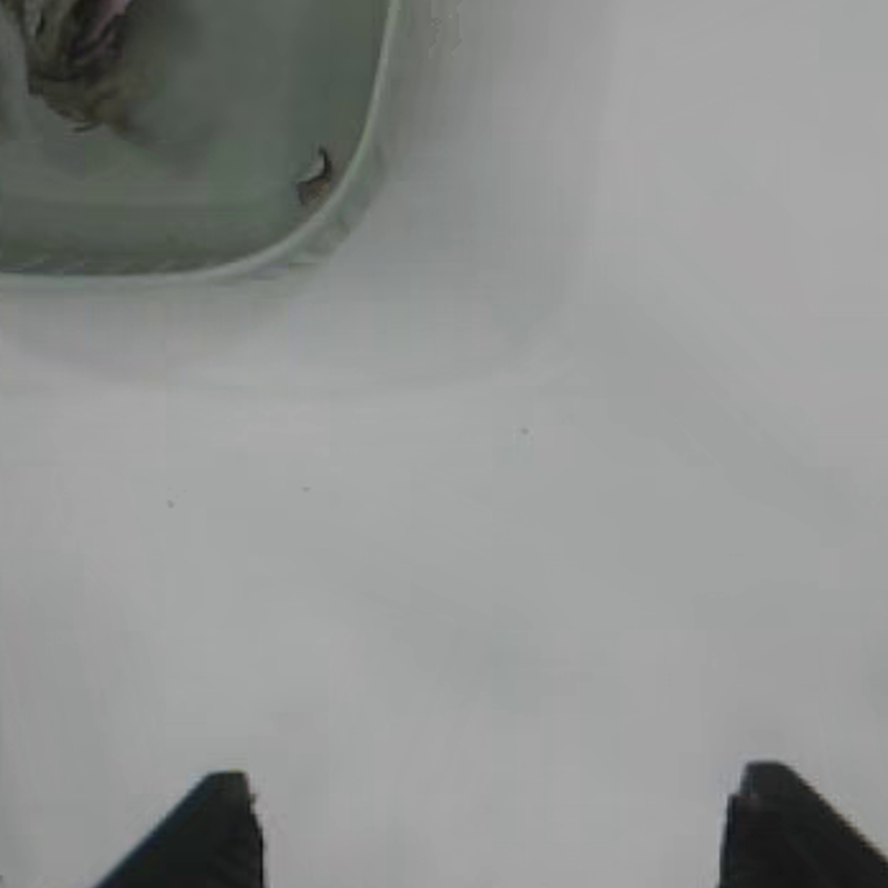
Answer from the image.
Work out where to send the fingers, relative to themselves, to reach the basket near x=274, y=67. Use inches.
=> Left by 1.8 inches, up by 2.0 inches, forward by 8.8 inches
